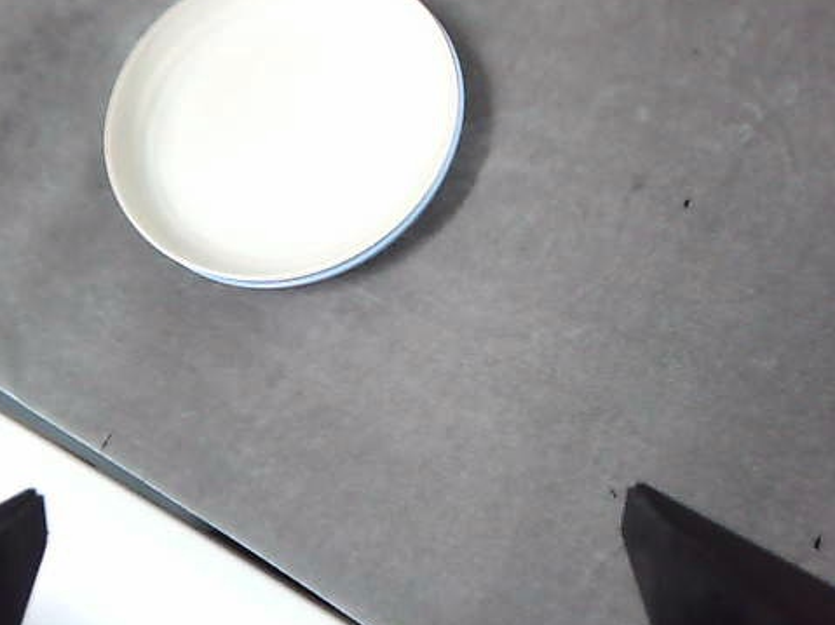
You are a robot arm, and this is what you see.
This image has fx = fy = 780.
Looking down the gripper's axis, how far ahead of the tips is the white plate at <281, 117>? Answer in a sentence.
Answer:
For the fingertips to be even with the white plate at <281, 117>, the arm must advance 0.371m.
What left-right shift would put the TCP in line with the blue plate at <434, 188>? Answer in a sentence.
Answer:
The horizontal offset in the image from the tool tip to the blue plate at <434, 188> is 0.051m right.
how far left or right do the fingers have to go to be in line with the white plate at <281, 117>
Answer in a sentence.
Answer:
The sideways correction needed to align the end effector with the white plate at <281, 117> is 0.031m left.
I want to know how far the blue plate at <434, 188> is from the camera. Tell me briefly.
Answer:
The depth of the blue plate at <434, 188> is 0.401m.
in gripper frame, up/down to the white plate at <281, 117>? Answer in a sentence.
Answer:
In the wrist camera image, the vertical offset of the white plate at <281, 117> from the gripper's pointing line is 0.018m up.
